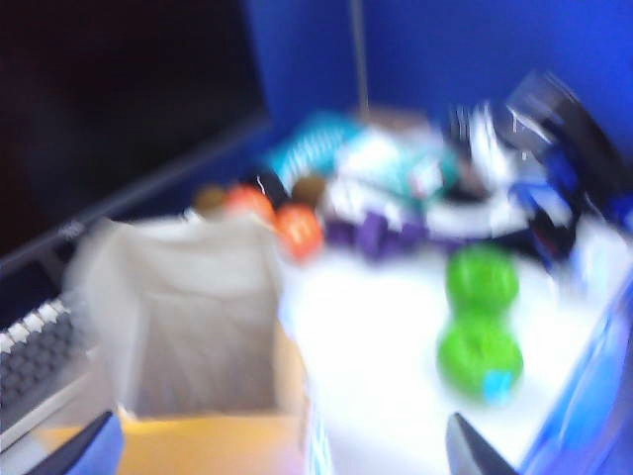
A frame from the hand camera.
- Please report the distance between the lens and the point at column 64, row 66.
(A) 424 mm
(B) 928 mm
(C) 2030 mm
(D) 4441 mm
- (A)
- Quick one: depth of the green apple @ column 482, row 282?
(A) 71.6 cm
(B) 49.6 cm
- (B)
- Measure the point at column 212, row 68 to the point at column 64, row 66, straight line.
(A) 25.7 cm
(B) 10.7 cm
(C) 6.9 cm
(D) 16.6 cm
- (D)
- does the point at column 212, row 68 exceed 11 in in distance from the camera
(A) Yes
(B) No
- (A)
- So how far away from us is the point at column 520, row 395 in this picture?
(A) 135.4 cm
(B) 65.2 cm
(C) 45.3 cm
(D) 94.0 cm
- (C)
